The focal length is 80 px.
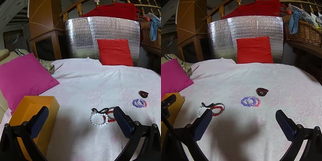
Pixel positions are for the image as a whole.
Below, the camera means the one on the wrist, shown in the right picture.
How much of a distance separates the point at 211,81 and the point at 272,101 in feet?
1.353

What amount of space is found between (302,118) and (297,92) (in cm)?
15.6

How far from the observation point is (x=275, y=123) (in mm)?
197

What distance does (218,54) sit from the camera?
41.45 inches

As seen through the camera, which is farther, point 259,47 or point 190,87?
point 259,47

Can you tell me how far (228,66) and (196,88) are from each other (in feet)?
1.029

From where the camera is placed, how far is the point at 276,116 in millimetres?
98

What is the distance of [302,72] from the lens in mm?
488

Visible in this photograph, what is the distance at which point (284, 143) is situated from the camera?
13.3 centimetres

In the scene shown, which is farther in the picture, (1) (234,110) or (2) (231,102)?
(2) (231,102)

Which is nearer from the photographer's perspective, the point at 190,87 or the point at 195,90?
the point at 195,90

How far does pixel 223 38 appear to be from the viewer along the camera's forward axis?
2.993 feet

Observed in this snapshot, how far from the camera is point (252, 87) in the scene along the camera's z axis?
37.6 centimetres

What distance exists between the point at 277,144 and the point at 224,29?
45.57 inches

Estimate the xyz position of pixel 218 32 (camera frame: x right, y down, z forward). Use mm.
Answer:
(-320, -661, 867)

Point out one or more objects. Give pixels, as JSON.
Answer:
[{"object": "wicker basket", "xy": [303, 32]}, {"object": "metal bangle", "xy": [222, 107]}]

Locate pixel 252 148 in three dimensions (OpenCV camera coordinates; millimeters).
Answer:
(30, 182, 142)

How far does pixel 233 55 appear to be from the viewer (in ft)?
3.394
